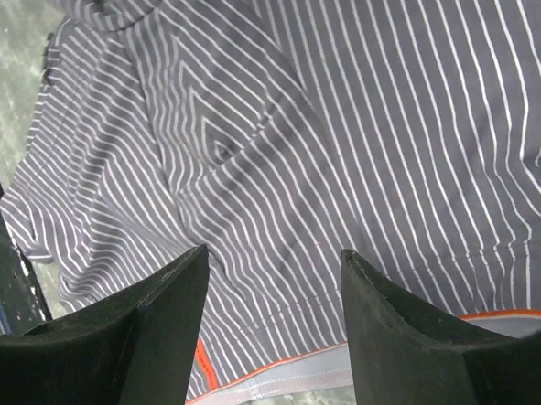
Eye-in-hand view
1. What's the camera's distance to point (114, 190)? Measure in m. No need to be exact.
Depth: 0.26 m.
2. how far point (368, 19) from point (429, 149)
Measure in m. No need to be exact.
Roughly 0.06 m.
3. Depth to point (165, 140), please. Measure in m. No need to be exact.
Looks like 0.23 m.
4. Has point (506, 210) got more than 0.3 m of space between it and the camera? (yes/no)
No
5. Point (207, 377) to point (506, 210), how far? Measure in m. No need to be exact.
About 0.19 m, straight-line.
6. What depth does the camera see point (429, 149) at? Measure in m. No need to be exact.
It's roughly 0.16 m from the lens.
